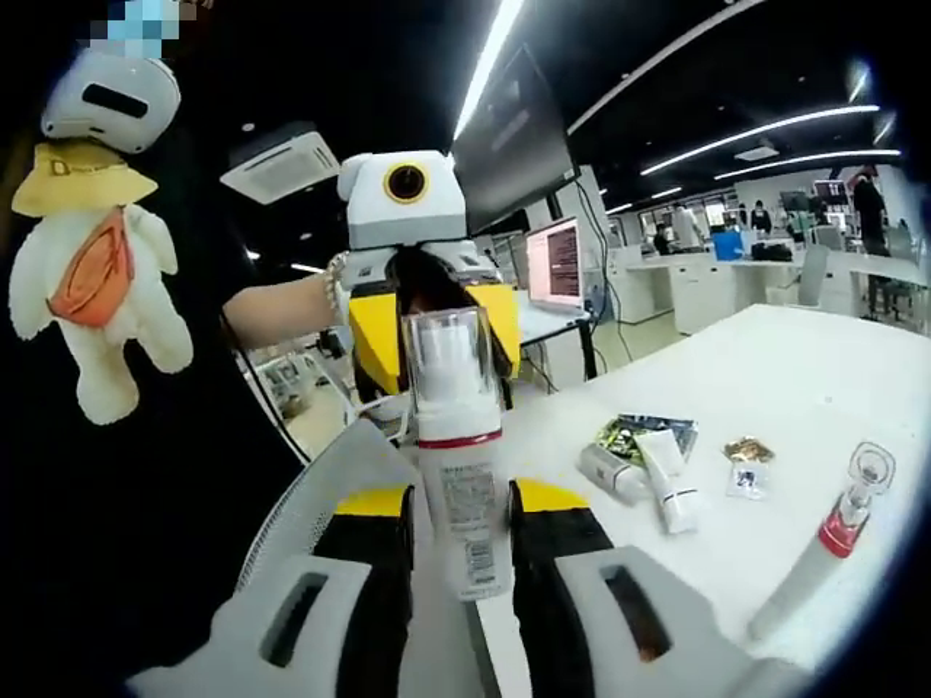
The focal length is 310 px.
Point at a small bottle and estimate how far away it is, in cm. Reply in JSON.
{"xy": [447, 342], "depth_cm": 10.0}
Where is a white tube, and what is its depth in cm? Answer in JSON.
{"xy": [661, 451], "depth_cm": 32.0}
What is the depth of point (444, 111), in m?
2.233
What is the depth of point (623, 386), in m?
0.575
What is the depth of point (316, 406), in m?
3.959
